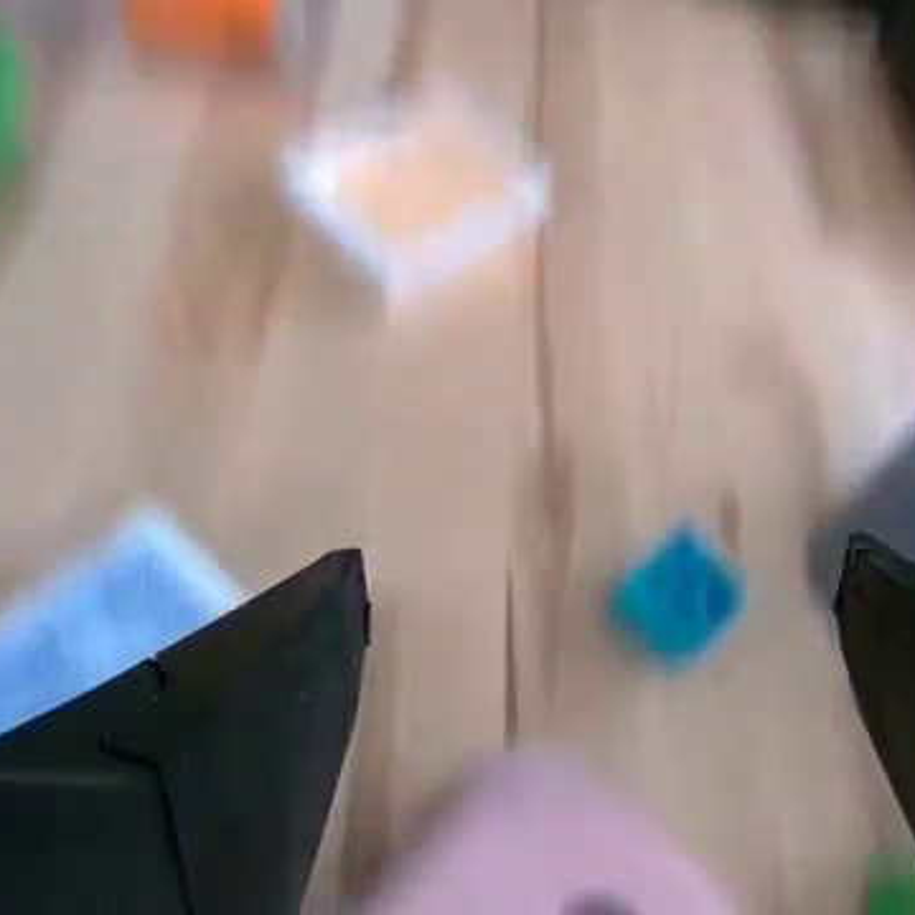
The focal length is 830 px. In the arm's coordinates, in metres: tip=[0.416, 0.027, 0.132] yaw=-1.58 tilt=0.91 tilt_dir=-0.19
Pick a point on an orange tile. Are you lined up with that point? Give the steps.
Orange tile: at (418, 186)
Where the gripper would land if lowered vertically: (453, 775)
Error right in the image ≈ -0.029 m
Error up in the image ≈ 0.208 m
Image right, in the arm's axes = (cos(yaw), sin(yaw)) = (cos(-1.58), sin(-1.58)) = (-0.009, -1.000)
Image up, in the arm's axes = (-sin(yaw), cos(yaw)) = (1.000, -0.009)
Move = error right × image right + error up × image up = -0.029 × (-0.009, -1.000) + 0.208 × (1.000, -0.009) = (0.208, 0.027) m
Goal = tip + move = (0.416, 0.027) + (0.208, 0.027) = (0.624, 0.054) m
Distance to move = √(0.208² + 0.027²) = 0.210 m
Lined up (within 0.02 m)? 0.210 ≥ 0.02, so no
